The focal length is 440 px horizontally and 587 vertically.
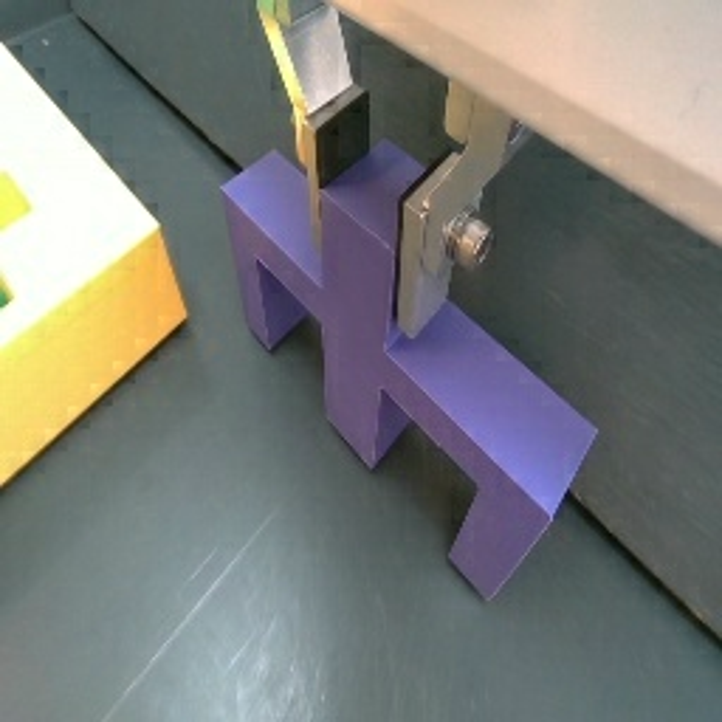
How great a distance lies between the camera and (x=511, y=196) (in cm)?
16.8

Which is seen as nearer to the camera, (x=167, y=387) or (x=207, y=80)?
(x=167, y=387)

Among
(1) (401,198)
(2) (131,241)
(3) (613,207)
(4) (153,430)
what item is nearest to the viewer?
(1) (401,198)

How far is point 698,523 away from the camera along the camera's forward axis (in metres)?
0.168

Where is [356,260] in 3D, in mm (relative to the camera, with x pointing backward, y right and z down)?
(-140, 1, -24)

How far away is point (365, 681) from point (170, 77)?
313 millimetres

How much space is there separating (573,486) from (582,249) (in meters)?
0.085

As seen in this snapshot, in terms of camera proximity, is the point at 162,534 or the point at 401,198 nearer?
the point at 401,198

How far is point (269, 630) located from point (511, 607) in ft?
0.331

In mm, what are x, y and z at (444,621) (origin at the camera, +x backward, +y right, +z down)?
(-180, 38, 81)

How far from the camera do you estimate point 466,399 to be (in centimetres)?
14.4

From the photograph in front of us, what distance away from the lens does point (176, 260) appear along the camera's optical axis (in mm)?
261

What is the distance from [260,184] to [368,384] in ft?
0.267

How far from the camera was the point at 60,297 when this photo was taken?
7.00 inches

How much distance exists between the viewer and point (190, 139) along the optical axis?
1.022 feet

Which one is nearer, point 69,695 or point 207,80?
point 69,695

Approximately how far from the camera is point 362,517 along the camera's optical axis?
19.8 centimetres

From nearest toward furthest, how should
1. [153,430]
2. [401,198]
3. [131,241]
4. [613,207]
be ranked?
[401,198], [613,207], [131,241], [153,430]

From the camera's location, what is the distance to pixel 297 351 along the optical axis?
9.31 inches

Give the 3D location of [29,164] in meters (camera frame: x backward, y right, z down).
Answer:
(-0.212, -0.158, -0.072)

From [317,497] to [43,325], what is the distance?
0.413ft

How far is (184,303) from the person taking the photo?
24.8 cm

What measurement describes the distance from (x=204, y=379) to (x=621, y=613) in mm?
208
